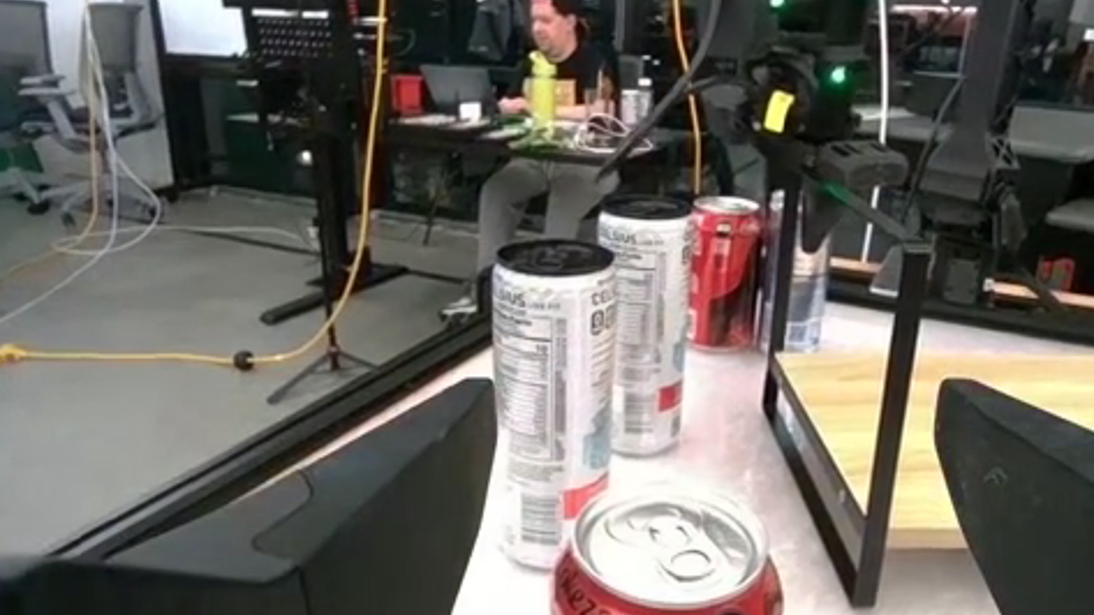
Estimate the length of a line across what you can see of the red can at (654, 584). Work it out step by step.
Physical size ≈ 6.8 cm
Opposite edges: (553, 584), (780, 584)
Size in pixels = 780 − 553 = 227 px
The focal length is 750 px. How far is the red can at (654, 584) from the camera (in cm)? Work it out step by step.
Depth = focal length × physical size ÷ size in pixels = 750 × 6.8 ÷ 227 = 22.5 cm
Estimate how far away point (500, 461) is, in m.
0.377
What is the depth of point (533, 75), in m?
2.486
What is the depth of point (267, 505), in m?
0.067
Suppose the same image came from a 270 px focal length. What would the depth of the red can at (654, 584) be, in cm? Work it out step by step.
Depth = focal length × physical size ÷ size in pixels = 270 × 6.8 ÷ 227 = 8.1 cm
